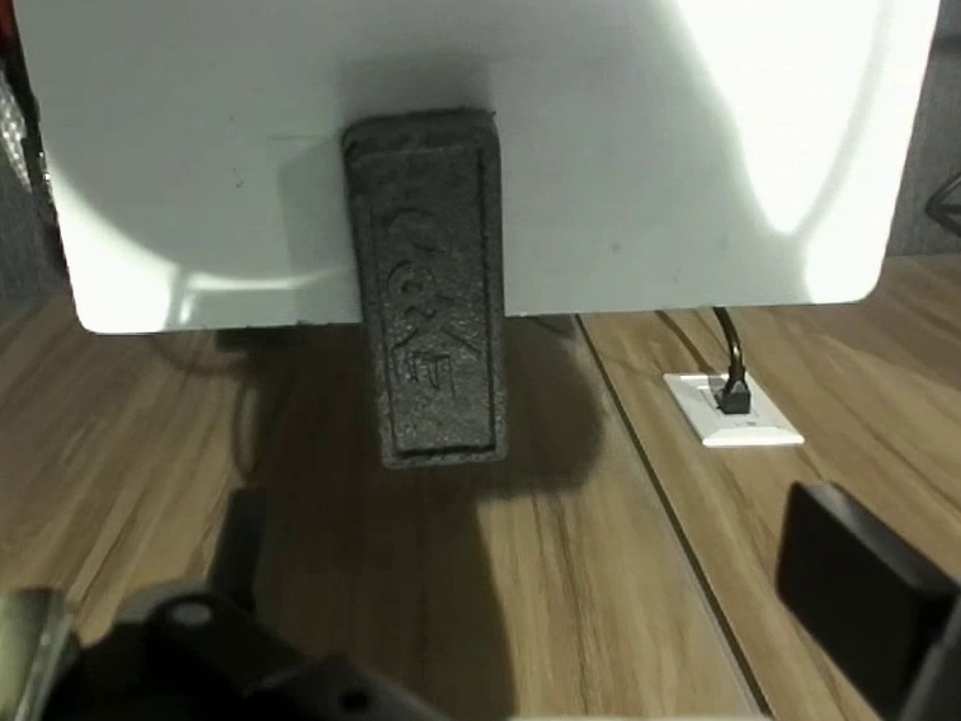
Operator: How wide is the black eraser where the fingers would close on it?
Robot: 4.7 cm.
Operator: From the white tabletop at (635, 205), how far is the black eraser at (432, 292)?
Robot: 8.0 cm.
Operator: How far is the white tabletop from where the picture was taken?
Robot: 32.3 cm.
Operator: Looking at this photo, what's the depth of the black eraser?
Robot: 30.7 cm.
